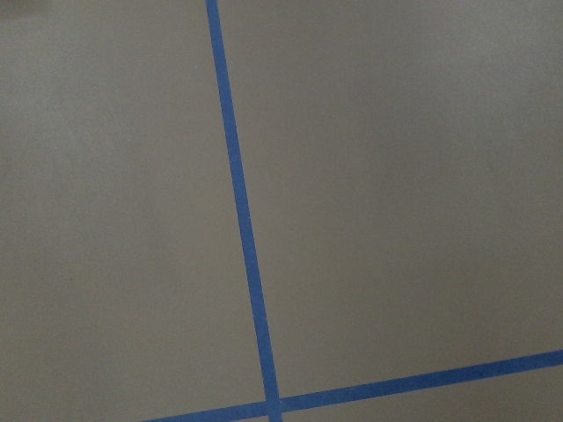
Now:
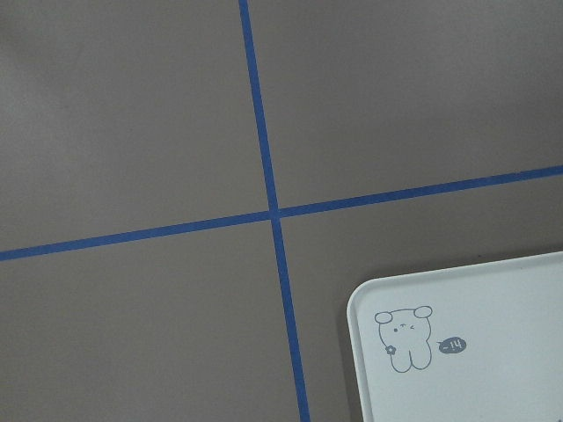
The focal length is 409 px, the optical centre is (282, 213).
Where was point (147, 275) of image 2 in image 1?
out of view
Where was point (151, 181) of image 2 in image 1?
[97, 356]
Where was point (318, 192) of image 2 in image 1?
[337, 372]
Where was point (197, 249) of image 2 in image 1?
out of view
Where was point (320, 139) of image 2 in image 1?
[338, 289]
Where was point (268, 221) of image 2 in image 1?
[265, 419]
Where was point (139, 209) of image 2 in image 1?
[80, 398]
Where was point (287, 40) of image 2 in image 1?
[286, 145]
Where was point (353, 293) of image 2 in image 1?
out of view
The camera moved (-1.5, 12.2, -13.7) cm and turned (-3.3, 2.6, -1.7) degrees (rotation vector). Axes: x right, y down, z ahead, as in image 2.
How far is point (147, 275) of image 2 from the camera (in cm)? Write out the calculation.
In image 1: out of view, so can't triangulate
Depth ≈ 43.7 cm
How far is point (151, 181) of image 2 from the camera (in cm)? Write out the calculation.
In image 1: (97, 356)
Lens distortion: small
Without the rotation = (97, 356) rotated by (3.3, -2.6, 1.7) degrees = (74, 327)
Disparity in y = 327 - 181 = 146 px
Pixels from centre = 327 - 213 = 114 px
Depth = (focal length × move down - pixels from centre × move ahead) / disparity = (409 × 12.2 - 114 × (-13.7)) / 146 = (4989.8 - (-1561.8)) / 146 = 6551.6 / 146 = 44.9 cm
